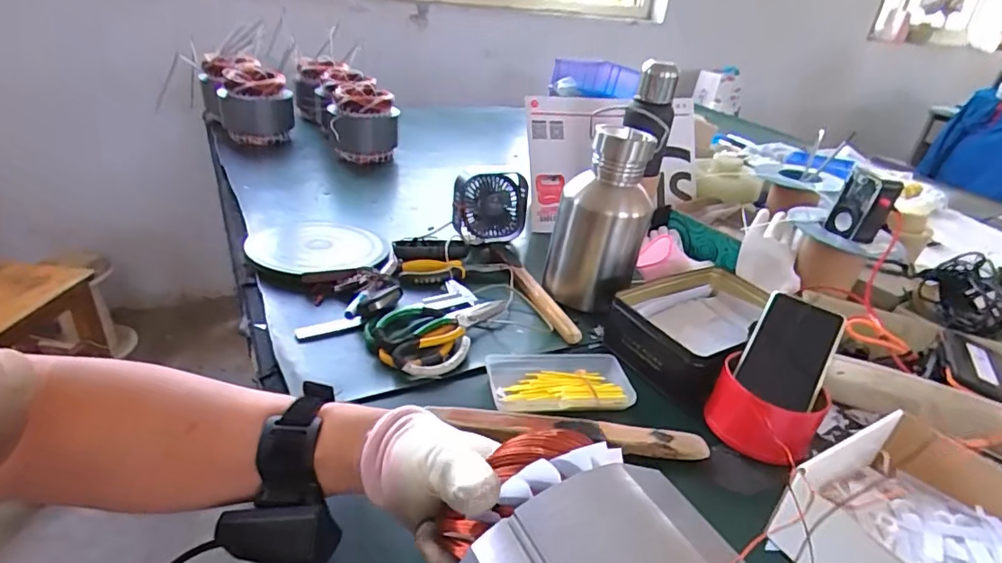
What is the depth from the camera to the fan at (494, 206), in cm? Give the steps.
Edge pixels: (452, 206), (527, 206)
Physical size across the view ≈ 11.9 cm
Size in pixels = 527 − 452 = 75 px
Focal length ≈ 540 px
Distance = focal length × physical size ÷ size in pixels = 540 × 11.9 ÷ 75 = 85.7 cm
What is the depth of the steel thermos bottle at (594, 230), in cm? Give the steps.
Edge pixels: (626, 126), (579, 311)
Physical size across the view ≈ 25.4 cm
Size in pixels = √((626 − 579)² + (311 − 126)²) = 191 px
Distance = focal length × physical size ÷ size in pixels = 540 × 25.4 ÷ 191 = 71.8 cm
